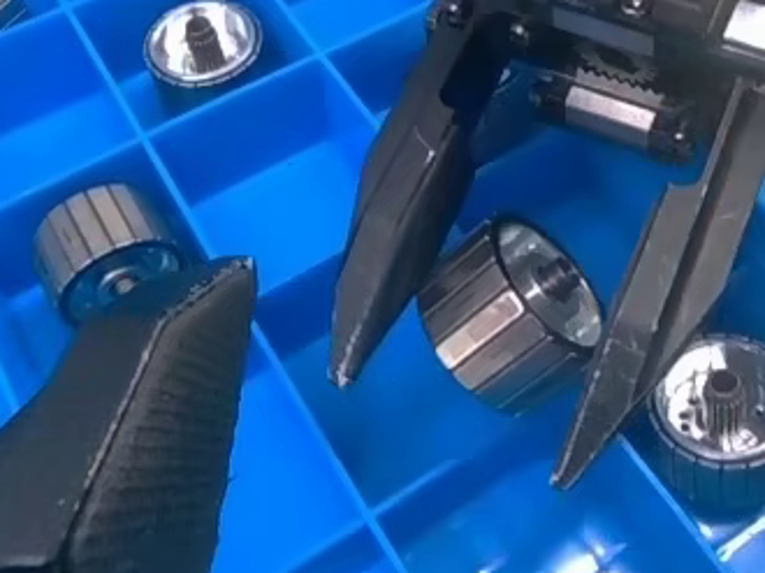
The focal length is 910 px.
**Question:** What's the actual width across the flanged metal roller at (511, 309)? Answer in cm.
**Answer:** 4 centimetres

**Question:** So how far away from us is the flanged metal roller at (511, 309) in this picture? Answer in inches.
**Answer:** 7 inches

